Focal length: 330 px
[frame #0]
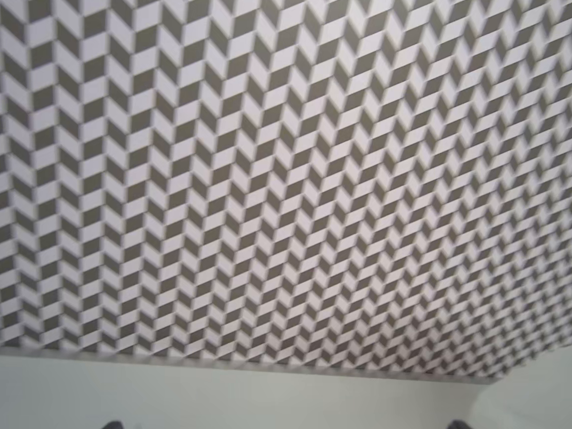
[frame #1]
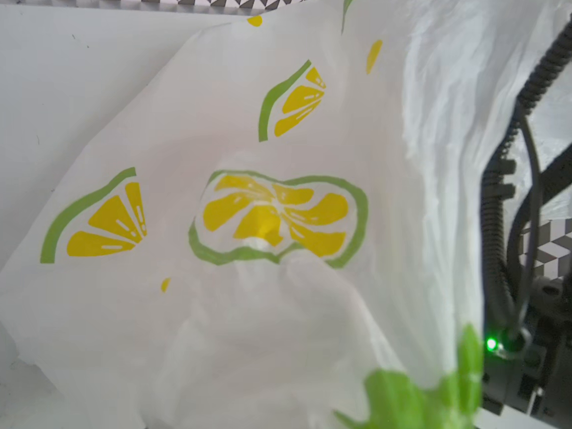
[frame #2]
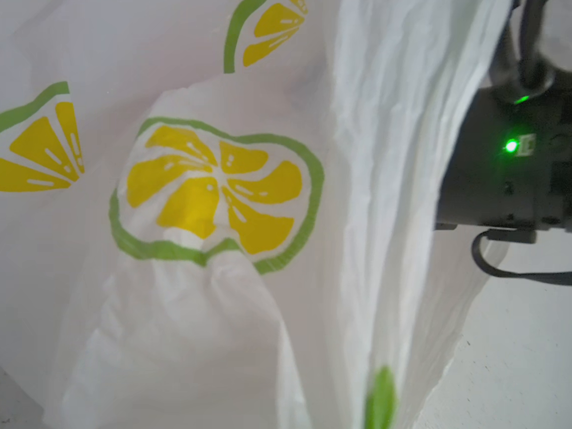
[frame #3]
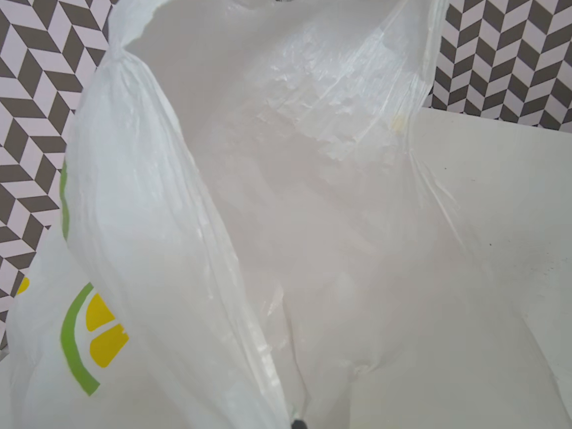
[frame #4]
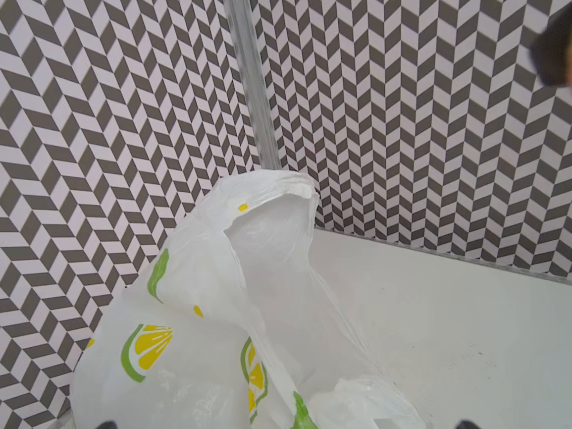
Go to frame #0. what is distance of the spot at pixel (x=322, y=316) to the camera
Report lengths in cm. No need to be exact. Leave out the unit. 52
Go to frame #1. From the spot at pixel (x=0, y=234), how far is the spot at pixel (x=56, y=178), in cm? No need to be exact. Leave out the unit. 6
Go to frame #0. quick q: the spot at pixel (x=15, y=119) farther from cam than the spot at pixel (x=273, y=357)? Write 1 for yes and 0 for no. 0
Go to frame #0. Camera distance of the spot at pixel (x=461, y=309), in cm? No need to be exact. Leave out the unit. 57
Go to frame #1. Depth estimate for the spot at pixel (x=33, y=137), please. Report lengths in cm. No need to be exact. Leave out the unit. 28
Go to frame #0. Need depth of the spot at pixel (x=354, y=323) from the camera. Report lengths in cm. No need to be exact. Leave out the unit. 53
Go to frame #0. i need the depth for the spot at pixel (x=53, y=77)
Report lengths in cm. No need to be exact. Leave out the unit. 34
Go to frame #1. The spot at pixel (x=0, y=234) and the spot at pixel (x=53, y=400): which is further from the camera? spot at pixel (x=0, y=234)
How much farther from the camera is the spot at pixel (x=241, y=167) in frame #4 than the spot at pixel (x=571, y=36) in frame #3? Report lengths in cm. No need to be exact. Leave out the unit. 28
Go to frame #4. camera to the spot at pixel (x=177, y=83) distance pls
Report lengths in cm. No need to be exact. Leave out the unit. 54
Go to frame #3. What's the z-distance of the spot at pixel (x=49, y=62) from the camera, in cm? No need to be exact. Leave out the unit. 33
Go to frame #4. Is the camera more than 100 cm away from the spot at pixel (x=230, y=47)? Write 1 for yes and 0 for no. 0
